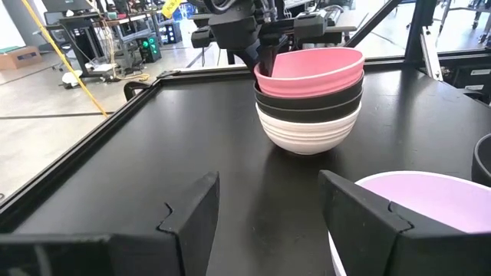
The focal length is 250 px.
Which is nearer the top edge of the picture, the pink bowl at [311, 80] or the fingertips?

the pink bowl at [311, 80]

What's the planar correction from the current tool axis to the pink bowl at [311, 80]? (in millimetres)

right: 60 millimetres, then up: 24 millimetres

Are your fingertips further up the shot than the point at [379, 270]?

yes

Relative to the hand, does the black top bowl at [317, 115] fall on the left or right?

right

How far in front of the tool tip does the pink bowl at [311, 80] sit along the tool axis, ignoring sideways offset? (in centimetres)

around 18.7 centimetres

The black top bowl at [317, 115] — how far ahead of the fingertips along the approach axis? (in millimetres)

around 192 millimetres

